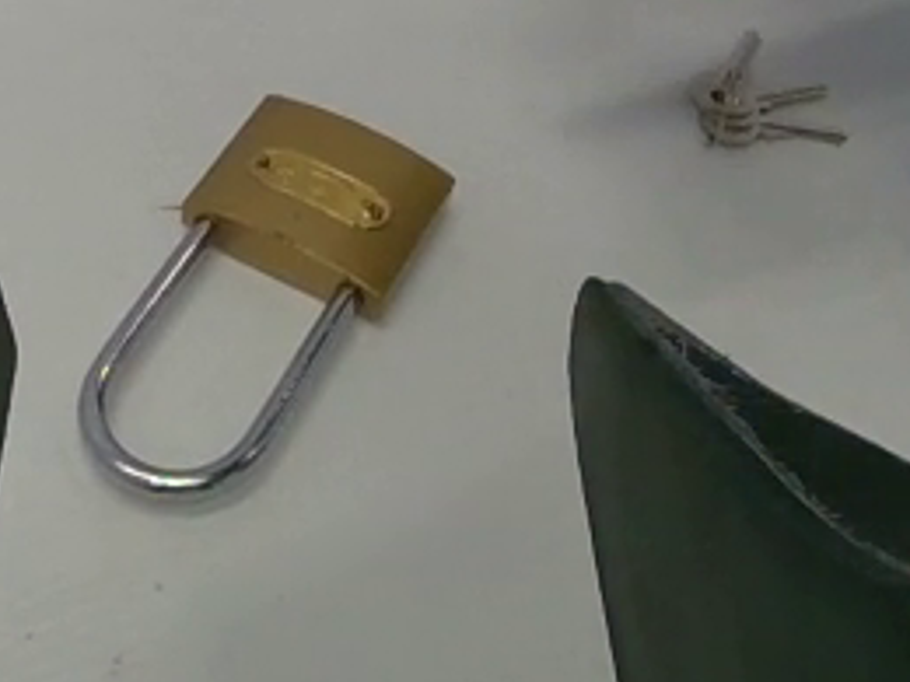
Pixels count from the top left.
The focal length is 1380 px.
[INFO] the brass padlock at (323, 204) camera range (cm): 34.4
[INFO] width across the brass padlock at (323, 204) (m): 0.045
